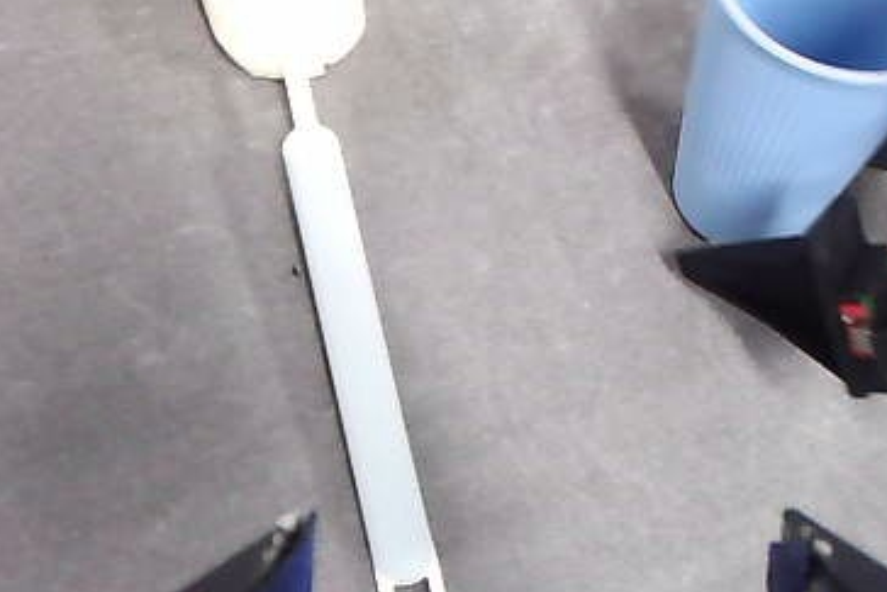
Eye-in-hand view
Operator: What is the current distance between the fingertips and the handle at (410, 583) (mm)?
Robot: about 214mm
